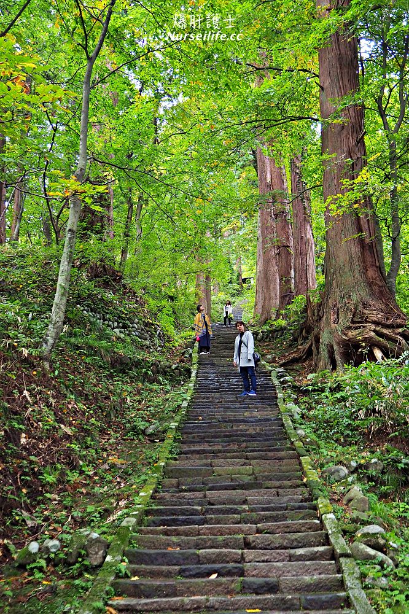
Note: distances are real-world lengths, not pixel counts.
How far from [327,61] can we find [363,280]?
567 cm

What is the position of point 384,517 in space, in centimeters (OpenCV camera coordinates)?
(213, 249, 451)

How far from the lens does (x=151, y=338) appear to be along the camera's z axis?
44.8 feet

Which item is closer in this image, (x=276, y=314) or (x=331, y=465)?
(x=331, y=465)

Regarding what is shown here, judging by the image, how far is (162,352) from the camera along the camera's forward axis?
14.0 m

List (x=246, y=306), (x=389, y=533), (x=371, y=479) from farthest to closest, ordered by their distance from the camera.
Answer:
(x=246, y=306) > (x=371, y=479) > (x=389, y=533)

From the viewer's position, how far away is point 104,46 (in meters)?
10.0

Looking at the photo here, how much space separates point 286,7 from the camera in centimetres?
987

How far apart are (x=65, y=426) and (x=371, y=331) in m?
6.01

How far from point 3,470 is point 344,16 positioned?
900cm

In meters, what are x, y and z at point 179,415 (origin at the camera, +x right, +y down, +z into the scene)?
(-0.55, 2.40, 8.40)

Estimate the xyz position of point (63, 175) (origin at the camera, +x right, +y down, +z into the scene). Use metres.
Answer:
(-2.27, -2.12, 6.14)

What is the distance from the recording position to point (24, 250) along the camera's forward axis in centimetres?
1036

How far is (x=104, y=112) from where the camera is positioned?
9.95 metres

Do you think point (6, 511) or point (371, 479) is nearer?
point (6, 511)

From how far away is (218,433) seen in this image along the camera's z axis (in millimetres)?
7750

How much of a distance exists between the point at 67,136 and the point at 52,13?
5.98 metres

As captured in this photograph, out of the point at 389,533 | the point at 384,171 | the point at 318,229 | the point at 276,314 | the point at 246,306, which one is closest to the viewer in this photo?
the point at 389,533

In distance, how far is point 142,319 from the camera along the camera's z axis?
1358 centimetres

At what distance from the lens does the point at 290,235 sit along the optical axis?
55.5ft

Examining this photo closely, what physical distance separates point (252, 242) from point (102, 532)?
2202 centimetres

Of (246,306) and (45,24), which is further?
(246,306)

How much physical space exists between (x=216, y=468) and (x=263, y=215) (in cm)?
1346
